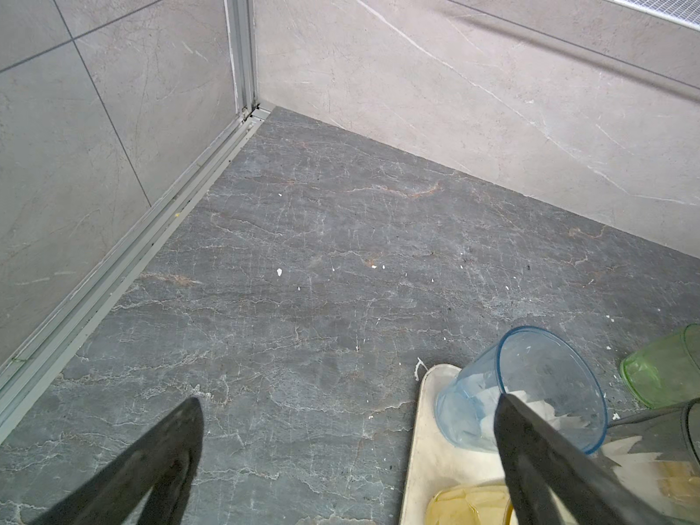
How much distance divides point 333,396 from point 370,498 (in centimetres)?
9.0

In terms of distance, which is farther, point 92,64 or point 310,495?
point 92,64

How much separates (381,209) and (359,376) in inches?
9.76

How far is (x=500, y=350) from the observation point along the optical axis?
0.731 ft

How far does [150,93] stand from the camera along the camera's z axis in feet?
1.246

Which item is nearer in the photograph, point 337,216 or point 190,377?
point 190,377

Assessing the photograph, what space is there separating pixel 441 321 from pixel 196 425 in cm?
34.5

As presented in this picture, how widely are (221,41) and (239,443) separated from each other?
21.94 inches

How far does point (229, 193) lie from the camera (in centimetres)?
43.6

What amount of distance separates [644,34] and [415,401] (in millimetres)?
541

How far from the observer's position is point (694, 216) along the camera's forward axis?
0.535 metres

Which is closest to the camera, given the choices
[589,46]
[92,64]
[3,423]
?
[3,423]

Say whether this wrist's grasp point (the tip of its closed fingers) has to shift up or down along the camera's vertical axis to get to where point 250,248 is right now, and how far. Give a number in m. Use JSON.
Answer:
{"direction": "up", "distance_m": 0.065}

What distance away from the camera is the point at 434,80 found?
1.598 ft

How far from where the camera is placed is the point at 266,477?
277mm

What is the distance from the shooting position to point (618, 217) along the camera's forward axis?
1.871 ft

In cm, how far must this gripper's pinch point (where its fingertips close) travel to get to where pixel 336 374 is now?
24.8

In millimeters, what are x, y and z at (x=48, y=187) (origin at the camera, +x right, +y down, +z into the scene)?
(-313, -73, 302)

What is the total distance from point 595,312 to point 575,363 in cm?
29.1

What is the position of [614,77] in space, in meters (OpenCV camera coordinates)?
(0.391, -0.256, 0.422)

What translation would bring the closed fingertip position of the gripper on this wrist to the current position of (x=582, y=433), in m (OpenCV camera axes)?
(0.168, 0.068, 0.120)

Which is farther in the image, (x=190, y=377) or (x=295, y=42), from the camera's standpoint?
(x=295, y=42)

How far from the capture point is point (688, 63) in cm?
39.1

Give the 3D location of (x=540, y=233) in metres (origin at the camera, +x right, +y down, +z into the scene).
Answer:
(0.337, -0.049, 0.518)

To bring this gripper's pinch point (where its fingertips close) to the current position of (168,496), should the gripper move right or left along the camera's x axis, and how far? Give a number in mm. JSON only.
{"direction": "left", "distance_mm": 49}

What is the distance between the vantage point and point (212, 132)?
54.0 centimetres

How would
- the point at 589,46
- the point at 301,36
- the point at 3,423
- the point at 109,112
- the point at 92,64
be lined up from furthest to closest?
the point at 301,36, the point at 589,46, the point at 109,112, the point at 92,64, the point at 3,423
